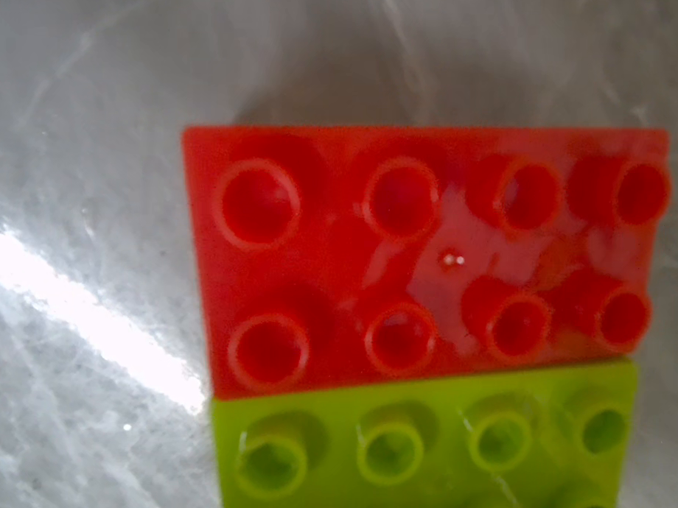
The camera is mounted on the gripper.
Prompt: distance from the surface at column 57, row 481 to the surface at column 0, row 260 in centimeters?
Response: Approximately 4.6 centimeters

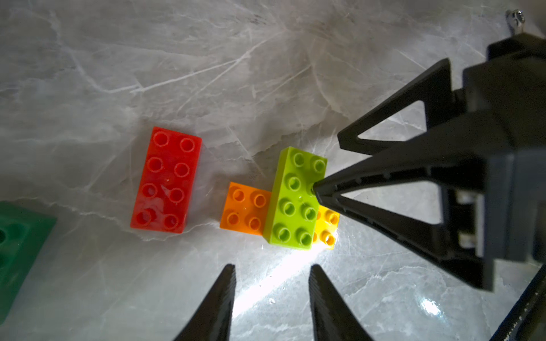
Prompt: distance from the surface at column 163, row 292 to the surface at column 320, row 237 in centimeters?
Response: Approximately 12.6 centimeters

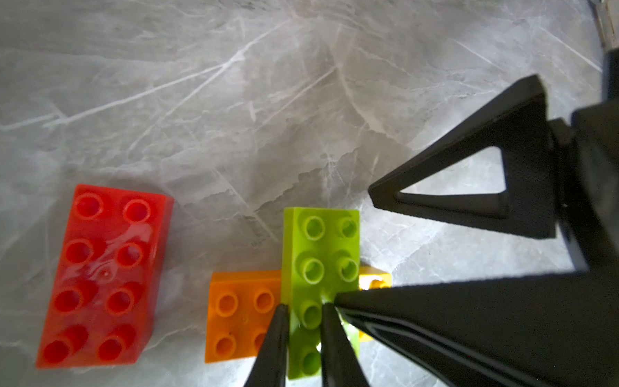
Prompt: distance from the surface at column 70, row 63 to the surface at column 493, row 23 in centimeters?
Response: Approximately 31.1 centimeters

